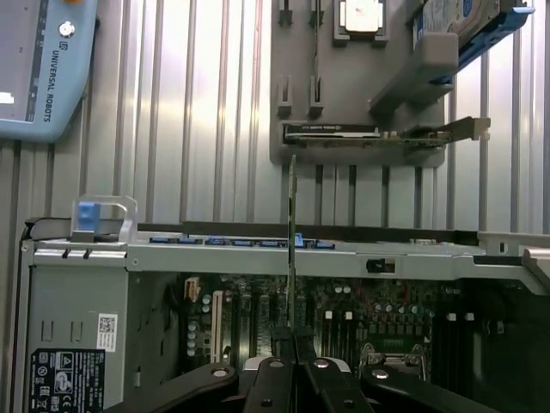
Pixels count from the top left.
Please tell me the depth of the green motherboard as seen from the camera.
37.4 cm.
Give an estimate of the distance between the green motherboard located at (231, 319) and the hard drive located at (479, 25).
36.1 cm.
